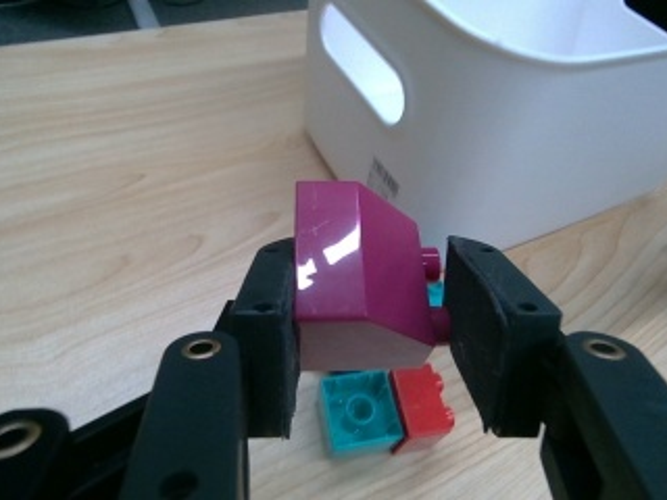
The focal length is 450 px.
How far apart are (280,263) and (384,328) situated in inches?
0.95

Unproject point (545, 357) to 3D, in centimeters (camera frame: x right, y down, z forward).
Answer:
(3.5, 1.8, 7.4)

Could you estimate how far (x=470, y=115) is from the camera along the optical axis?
175mm

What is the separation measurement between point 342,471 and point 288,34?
1.222 feet

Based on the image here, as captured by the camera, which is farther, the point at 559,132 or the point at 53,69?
the point at 53,69

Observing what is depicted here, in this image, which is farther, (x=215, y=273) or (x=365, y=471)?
(x=215, y=273)

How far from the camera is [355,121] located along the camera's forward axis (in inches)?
9.67

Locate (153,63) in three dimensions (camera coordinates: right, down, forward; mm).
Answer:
(-147, -152, 365)

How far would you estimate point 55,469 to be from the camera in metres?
0.052

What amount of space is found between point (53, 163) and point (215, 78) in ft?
0.465

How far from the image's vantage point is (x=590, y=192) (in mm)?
272

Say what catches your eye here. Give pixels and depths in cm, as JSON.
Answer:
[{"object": "magenta block", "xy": [361, 267], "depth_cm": 9.0}, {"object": "red brick", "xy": [424, 401], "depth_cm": 19.8}, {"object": "teal brick", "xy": [359, 409], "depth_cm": 20.6}]

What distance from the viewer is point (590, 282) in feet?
0.958

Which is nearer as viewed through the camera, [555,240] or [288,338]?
[288,338]

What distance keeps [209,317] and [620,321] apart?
0.800 ft

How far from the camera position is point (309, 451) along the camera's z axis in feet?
0.685

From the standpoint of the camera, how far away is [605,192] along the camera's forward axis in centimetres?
28.5

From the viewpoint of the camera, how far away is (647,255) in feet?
1.028
